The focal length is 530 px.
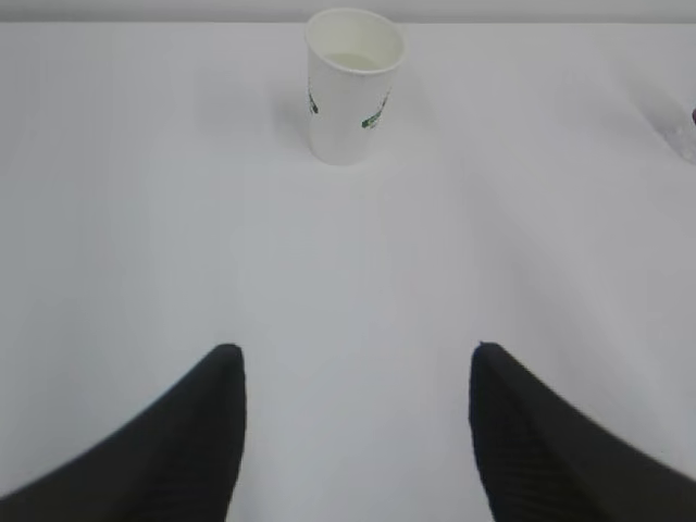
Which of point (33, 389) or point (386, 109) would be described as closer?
point (33, 389)

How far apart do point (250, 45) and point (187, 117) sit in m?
0.140

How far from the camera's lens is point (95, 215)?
17.09 inches

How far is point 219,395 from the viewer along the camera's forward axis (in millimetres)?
100

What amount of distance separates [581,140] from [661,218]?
115mm

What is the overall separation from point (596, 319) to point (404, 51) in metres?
0.268

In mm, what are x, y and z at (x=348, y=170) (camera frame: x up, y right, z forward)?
(69, 0, 506)

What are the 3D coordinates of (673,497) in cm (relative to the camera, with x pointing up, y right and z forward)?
(-3.2, 4.0, 6.7)

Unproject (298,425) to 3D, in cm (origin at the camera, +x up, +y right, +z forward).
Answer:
(-12.1, -3.3, 35.5)

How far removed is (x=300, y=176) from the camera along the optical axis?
49.2 centimetres

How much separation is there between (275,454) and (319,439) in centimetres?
2.9

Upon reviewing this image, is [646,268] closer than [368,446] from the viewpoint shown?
No

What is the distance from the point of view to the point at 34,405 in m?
0.341

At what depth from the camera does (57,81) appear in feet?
1.712

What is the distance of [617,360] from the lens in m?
0.419

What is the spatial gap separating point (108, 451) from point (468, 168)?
1.604ft

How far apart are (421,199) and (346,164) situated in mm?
79

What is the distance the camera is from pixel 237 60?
1.913 feet

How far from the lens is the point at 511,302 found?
0.438 metres

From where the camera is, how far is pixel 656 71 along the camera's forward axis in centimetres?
68.3
